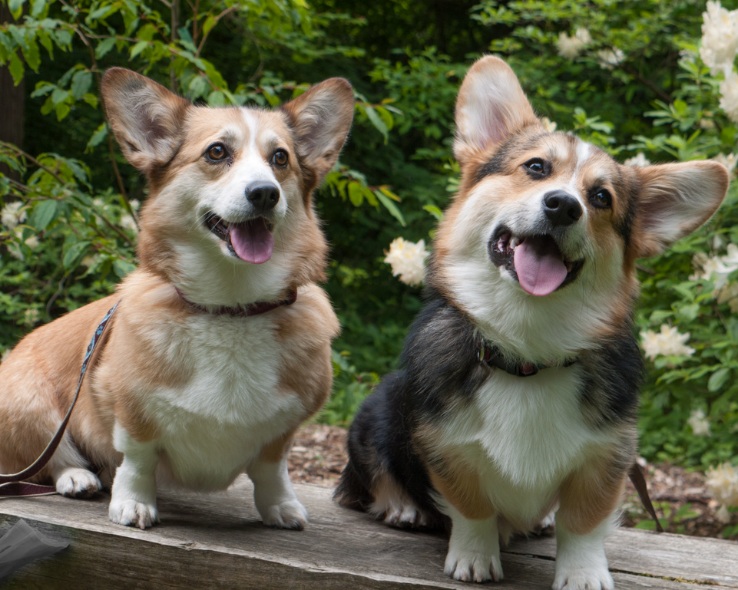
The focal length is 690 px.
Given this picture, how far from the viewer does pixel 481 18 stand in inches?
204

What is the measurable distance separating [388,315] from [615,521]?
5159mm

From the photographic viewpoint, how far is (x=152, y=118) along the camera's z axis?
231 centimetres

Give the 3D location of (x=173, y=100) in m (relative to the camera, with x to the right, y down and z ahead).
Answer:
(-0.65, -0.65, 2.31)

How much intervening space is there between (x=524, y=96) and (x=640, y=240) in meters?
0.62

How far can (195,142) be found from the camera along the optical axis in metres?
2.26

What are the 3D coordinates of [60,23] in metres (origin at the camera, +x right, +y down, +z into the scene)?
(-1.33, -1.17, 2.98)

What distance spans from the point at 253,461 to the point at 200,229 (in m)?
0.78

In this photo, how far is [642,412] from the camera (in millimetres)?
4426

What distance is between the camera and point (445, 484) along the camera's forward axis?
2.00 metres

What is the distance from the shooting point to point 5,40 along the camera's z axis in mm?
2787

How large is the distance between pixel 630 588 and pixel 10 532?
1.91 m

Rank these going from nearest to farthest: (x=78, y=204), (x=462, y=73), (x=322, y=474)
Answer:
(x=78, y=204) → (x=322, y=474) → (x=462, y=73)

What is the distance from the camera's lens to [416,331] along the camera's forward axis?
2.16 meters

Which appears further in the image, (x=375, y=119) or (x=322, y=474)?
(x=322, y=474)

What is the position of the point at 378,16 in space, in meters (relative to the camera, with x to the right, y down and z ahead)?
(0.12, -3.59, 8.91)

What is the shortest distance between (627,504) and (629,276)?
265cm

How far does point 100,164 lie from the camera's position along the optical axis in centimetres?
661

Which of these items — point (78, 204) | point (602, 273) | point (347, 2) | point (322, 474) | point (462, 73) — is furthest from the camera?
point (347, 2)

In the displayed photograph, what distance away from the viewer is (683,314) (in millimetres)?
2998

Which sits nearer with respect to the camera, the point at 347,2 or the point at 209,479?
the point at 209,479

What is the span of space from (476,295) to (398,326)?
4.71 meters

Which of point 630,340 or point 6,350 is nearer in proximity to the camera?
point 630,340
